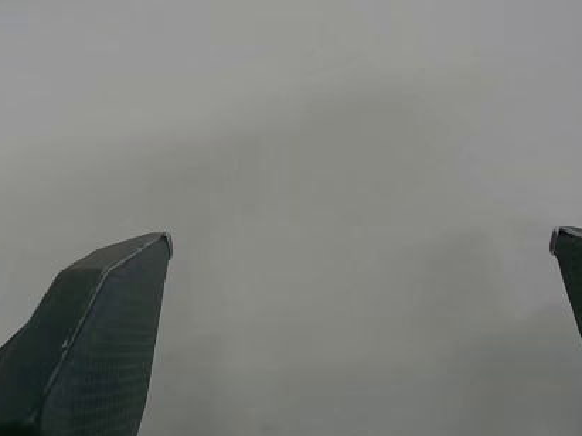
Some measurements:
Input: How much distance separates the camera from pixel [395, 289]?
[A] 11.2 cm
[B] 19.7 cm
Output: A
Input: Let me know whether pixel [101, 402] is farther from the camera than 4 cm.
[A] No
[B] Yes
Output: B
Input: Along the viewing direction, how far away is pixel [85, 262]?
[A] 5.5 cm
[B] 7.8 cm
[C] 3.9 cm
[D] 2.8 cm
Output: B
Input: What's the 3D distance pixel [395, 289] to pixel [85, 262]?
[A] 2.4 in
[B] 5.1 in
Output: A
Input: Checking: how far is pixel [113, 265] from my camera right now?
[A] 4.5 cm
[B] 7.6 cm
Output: B
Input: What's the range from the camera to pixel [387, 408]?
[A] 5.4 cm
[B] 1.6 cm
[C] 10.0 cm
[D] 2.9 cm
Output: C
